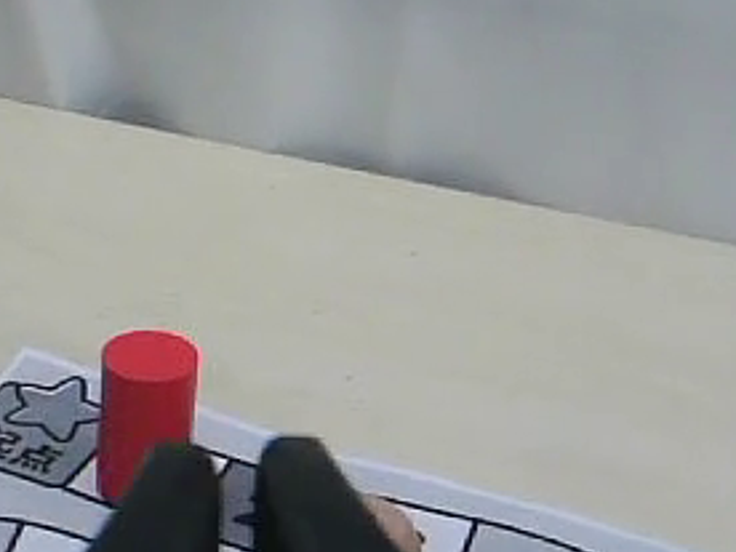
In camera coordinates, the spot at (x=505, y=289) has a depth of 648mm.
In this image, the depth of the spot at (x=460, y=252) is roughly 678mm.
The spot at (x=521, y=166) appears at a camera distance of 743mm.
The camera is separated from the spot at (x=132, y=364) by 445mm.
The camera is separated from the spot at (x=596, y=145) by 726mm.
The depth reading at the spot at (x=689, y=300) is 661mm.
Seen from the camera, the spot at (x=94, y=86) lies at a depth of 789mm.
